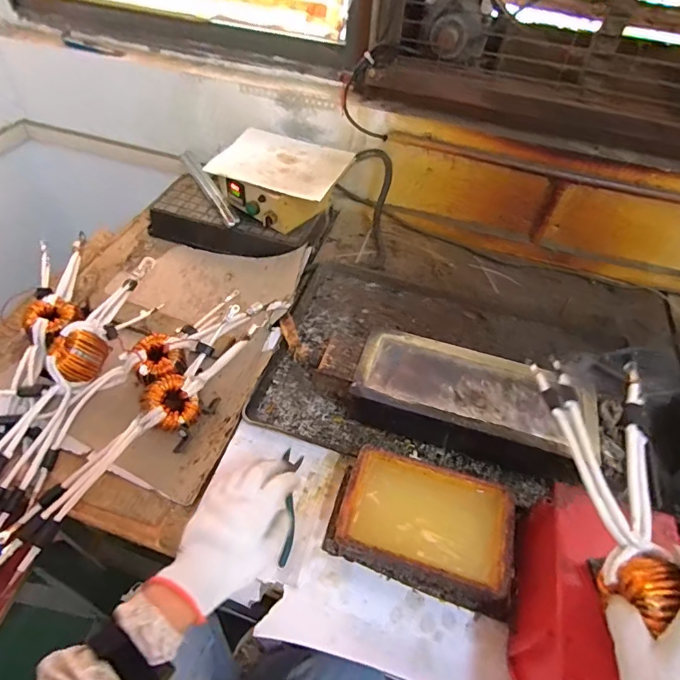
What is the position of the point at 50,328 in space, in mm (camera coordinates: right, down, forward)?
(-480, -19, 760)

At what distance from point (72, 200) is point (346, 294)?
1.019 m

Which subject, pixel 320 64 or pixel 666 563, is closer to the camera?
pixel 666 563

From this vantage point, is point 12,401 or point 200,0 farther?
point 200,0

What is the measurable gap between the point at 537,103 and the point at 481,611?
2.799 feet

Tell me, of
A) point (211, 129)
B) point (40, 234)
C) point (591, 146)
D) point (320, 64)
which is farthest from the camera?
point (40, 234)

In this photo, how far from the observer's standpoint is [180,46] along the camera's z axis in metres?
1.058

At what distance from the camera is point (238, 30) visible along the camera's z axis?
39.95 inches

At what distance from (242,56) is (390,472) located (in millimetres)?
978

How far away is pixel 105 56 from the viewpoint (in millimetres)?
1058

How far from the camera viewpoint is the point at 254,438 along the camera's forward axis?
68.0cm

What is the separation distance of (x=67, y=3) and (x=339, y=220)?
82.7 cm

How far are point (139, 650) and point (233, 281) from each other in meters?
0.679

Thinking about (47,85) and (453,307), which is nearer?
(453,307)

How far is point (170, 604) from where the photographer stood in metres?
0.389

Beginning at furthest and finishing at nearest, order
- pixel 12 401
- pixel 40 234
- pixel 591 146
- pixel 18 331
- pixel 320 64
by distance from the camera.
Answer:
1. pixel 40 234
2. pixel 320 64
3. pixel 591 146
4. pixel 18 331
5. pixel 12 401

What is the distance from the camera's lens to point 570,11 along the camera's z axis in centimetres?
78.4

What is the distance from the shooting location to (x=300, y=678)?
1.951ft

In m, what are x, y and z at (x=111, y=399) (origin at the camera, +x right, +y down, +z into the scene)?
(-0.376, 0.097, 0.754)

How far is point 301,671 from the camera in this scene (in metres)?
0.603

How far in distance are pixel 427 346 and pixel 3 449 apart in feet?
2.038

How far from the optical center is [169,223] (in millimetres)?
1000

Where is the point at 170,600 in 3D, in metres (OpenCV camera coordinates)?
(-0.143, 0.221, 0.389)
